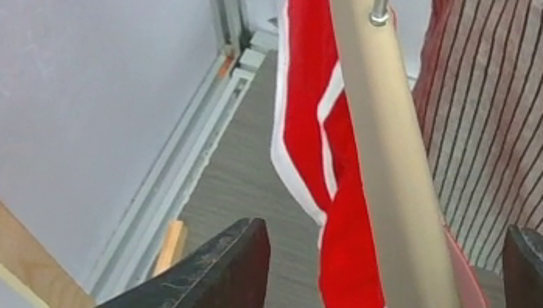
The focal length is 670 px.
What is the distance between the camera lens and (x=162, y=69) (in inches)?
27.64

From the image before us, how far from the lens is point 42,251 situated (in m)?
0.40

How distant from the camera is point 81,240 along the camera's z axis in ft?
2.18

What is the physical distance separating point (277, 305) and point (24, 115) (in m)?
0.27

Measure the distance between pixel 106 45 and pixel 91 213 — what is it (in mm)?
164

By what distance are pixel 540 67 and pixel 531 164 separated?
5.6 cm

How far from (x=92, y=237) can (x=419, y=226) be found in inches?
23.39

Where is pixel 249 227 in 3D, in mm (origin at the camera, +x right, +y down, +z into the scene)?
(-4, 15, 138)

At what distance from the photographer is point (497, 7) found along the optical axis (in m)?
0.24

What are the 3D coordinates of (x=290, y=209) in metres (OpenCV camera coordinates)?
(0.021, 0.055, 0.674)

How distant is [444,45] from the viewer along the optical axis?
28.5 cm

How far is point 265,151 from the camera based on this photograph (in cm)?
71.0

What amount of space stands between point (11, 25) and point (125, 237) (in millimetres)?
280

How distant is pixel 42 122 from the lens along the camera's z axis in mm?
553

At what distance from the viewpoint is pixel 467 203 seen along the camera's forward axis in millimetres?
351

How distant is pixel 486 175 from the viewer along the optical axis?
1.070 ft

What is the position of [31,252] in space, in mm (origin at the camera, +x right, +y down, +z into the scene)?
(-125, 53, 386)

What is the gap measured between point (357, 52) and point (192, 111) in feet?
2.09
